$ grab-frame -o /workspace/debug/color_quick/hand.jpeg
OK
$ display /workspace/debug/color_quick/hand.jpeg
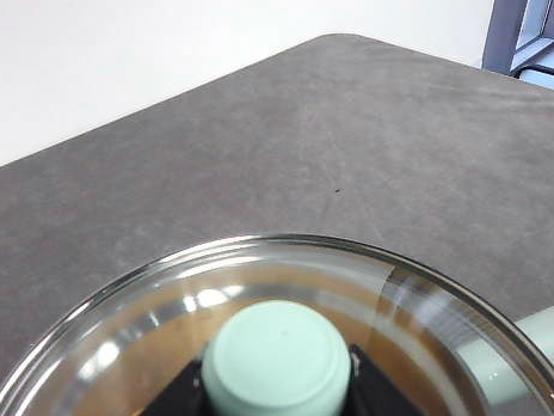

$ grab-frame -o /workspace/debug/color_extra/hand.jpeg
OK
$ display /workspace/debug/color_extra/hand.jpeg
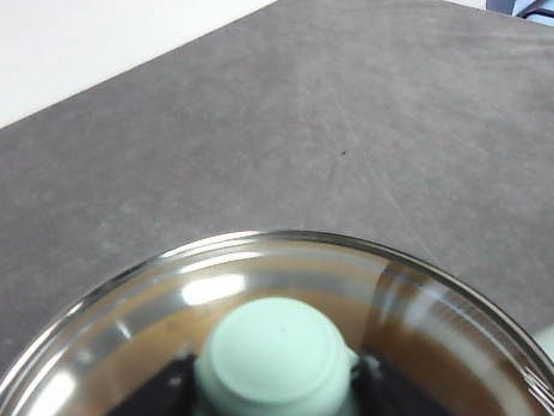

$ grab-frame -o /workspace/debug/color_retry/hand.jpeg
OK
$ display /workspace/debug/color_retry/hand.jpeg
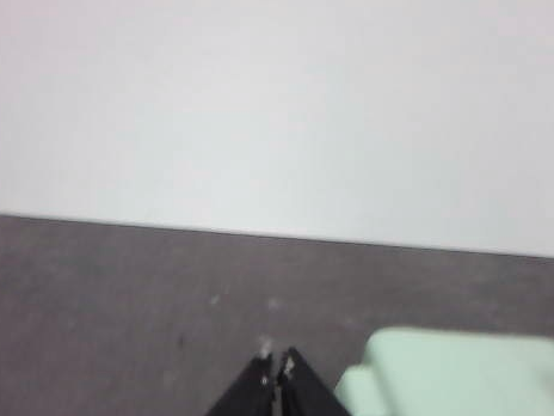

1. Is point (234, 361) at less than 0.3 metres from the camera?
no
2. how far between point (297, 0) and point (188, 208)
approx. 0.296 metres
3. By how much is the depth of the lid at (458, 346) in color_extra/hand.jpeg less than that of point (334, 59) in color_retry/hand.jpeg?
0.514 metres
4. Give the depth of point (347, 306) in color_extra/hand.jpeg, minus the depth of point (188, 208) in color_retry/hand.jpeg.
-0.553 metres
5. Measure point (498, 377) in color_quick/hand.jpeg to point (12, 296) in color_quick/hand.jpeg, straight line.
approx. 0.375 metres
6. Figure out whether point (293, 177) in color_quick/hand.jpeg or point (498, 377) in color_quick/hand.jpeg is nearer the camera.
point (498, 377) in color_quick/hand.jpeg
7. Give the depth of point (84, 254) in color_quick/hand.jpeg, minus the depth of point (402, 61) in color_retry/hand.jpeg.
-0.230 metres
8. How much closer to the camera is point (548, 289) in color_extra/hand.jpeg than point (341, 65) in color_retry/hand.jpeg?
0.330 metres
